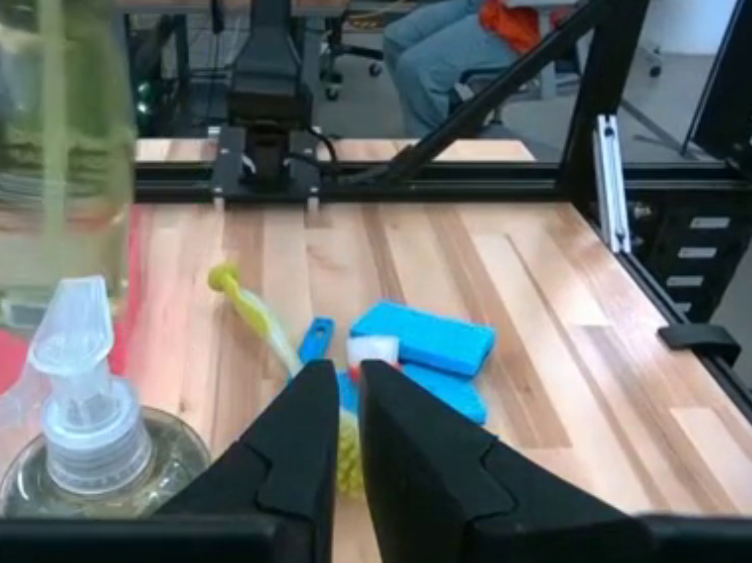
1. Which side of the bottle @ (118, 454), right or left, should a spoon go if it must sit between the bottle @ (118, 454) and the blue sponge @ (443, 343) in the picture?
Right
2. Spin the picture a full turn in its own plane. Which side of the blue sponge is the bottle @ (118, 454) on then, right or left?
Left
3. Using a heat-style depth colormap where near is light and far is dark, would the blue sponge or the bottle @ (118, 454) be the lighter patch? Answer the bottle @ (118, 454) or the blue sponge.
The bottle
